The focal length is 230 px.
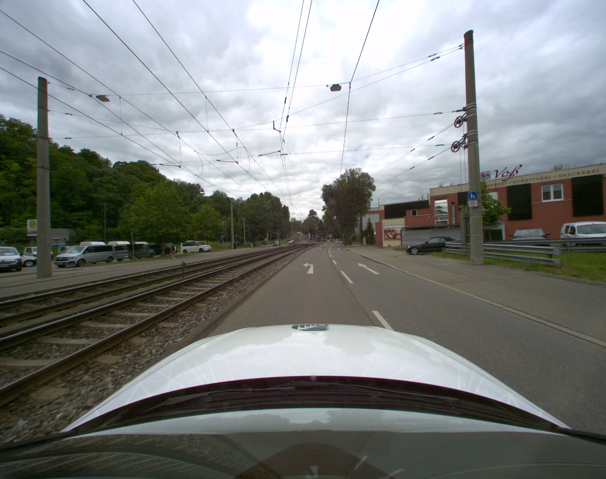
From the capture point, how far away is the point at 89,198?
6661 cm

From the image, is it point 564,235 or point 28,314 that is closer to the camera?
point 28,314

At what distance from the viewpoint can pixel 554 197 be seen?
2404 centimetres

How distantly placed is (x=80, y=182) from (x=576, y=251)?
9292 cm

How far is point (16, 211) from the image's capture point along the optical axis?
2129 inches

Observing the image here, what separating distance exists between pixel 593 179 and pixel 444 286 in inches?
975

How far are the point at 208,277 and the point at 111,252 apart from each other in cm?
2206

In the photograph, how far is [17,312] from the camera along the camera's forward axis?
535 centimetres

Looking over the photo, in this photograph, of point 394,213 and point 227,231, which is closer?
point 394,213

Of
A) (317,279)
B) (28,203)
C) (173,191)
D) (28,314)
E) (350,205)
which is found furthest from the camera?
(28,203)

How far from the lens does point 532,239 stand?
14162 mm

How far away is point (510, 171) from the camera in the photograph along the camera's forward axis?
22831 millimetres

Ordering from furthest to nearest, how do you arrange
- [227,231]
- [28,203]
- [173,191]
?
[28,203], [227,231], [173,191]

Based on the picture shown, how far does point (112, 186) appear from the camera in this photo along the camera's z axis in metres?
71.4

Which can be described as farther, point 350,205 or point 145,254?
point 350,205

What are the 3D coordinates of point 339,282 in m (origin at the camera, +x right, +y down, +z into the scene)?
(1.11, 1.51, 7.90)

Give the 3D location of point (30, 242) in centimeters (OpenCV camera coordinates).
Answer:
(-5140, 79, 4212)

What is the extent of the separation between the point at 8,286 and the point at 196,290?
1066cm

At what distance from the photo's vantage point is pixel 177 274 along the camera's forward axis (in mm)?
11736

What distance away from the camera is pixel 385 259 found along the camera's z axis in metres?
16.3

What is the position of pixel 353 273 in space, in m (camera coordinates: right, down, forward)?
(1.98, 1.52, 9.75)

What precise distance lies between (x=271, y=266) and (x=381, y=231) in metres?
28.0

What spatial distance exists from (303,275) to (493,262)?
29.6 feet
